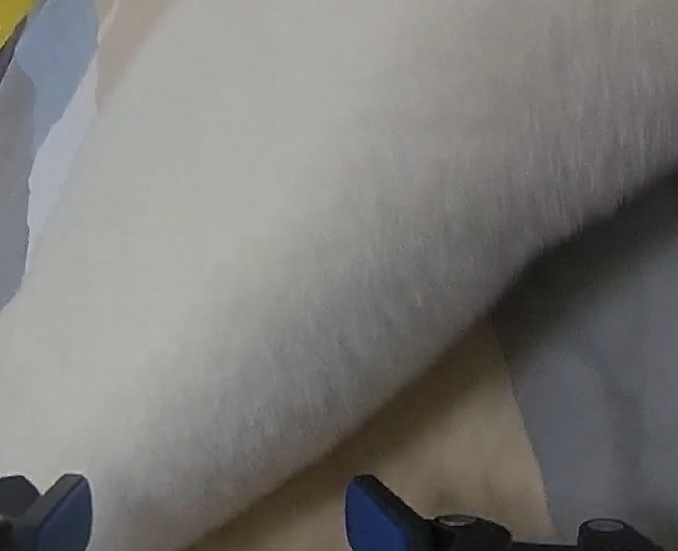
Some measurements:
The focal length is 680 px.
Prompt: How far is the point at (413, 550) from where the picture was taken? No need to be exact.
Response: Approximately 10 cm.

Prompt: Report the depth value at the point at (59, 18). No need to be exact.
Response: Approximately 76 cm.

Prompt: distance camera the cover at pixel (440, 476)
No need to be exact.
Response: Approximately 17 cm.

